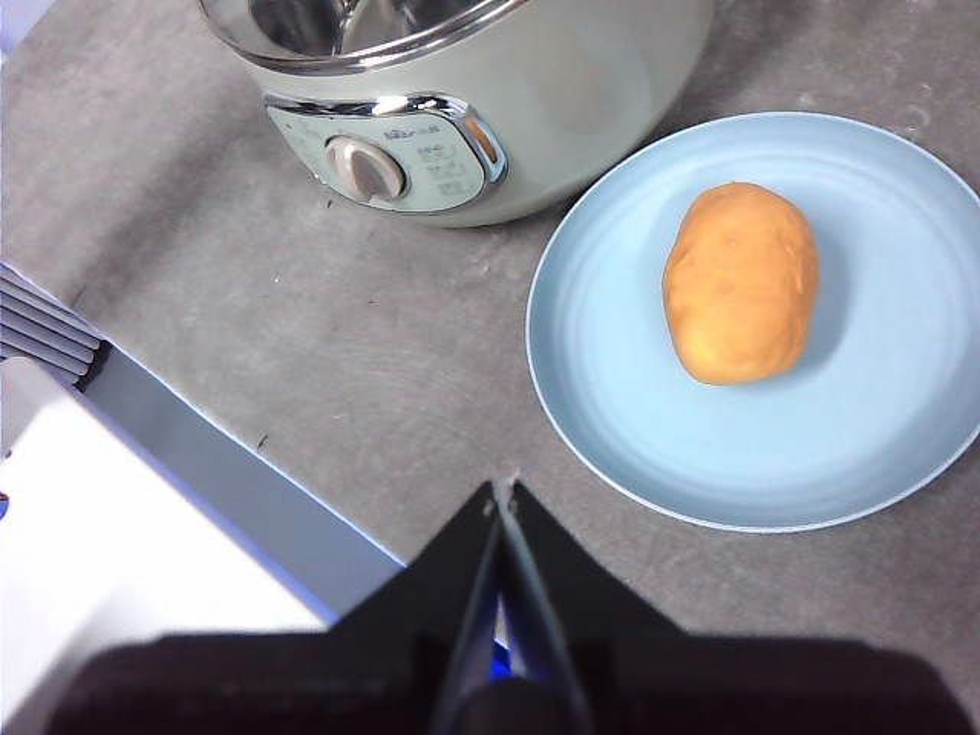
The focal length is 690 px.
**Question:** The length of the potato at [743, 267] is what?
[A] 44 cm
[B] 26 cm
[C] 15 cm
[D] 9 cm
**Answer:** [D] 9 cm

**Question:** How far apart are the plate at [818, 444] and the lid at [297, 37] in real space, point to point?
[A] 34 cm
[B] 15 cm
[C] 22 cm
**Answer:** [A] 34 cm

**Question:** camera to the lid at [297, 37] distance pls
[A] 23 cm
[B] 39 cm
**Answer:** [B] 39 cm

